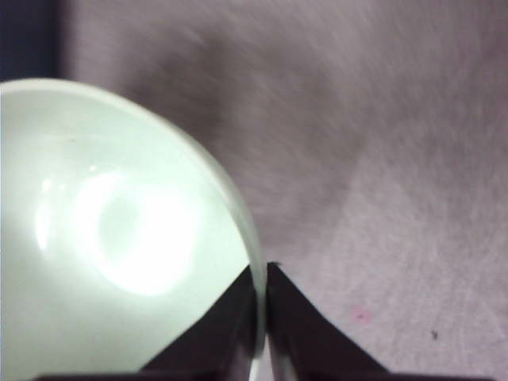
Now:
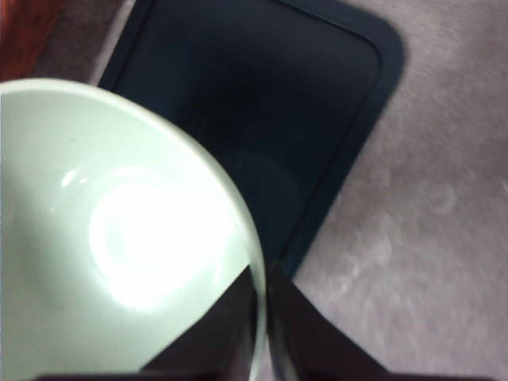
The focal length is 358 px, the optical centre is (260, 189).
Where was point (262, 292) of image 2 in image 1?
on the gripper
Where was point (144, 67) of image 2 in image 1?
out of view
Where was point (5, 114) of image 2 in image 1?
moved
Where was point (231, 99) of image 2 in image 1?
out of view
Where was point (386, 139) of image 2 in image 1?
[88, 41]
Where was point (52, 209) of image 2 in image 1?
out of view
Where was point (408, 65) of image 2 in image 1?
out of view
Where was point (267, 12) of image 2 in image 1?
out of view
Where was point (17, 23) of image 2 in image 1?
out of view
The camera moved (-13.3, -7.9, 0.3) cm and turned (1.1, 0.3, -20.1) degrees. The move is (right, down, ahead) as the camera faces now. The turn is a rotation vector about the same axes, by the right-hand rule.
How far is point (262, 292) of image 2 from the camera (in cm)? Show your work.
Match in image 1: it moves with the camera, so can't triangulate
Depth ≈ 10.8 cm
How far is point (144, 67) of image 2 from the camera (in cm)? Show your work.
Match in image 1: out of view, so can't triangulate
Depth ≈ 22.1 cm
